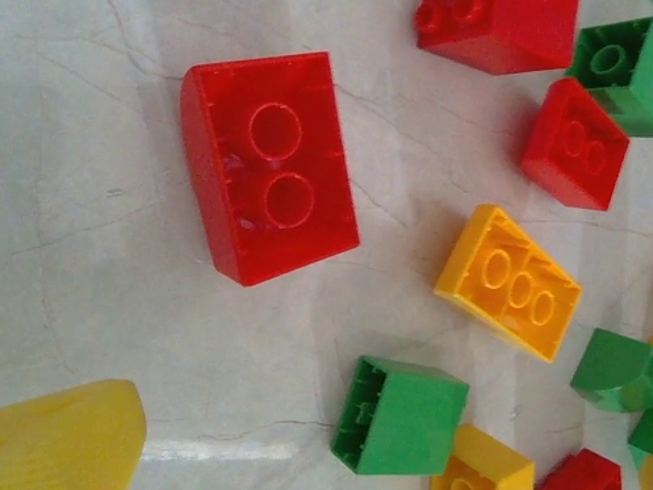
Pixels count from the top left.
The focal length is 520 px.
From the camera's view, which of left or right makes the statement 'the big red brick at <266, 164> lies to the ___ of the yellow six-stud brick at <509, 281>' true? left
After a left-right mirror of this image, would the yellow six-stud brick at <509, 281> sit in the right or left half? left
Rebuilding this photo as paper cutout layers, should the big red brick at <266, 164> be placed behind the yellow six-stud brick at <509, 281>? no
